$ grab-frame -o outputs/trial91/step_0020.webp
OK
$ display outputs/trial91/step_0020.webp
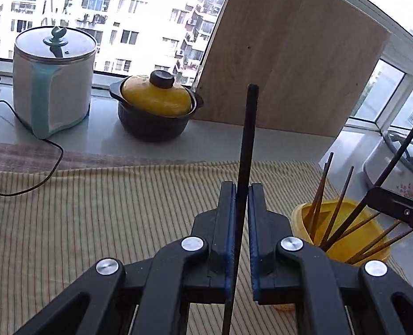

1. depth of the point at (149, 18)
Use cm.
53.3 centimeters
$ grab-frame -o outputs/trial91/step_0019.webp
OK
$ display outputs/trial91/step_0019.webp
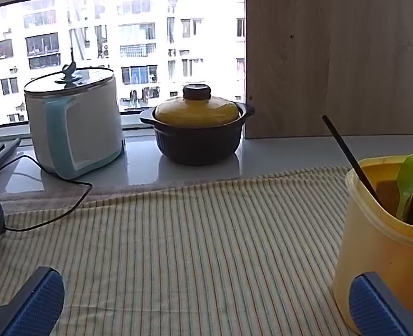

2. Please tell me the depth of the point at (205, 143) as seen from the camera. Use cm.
54.2 centimeters
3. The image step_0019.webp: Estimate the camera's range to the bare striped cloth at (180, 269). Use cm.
36.1 centimeters
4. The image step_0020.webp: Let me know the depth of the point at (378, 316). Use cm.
5.2 centimeters
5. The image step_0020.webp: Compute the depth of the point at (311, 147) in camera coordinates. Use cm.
73.3 centimeters
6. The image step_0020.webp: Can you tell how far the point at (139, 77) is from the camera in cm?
50.8 centimeters
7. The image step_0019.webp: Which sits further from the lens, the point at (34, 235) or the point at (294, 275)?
The point at (34, 235)
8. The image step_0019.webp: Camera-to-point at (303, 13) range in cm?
57.6 centimeters
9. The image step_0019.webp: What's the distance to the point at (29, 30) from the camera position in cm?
59.5 centimeters
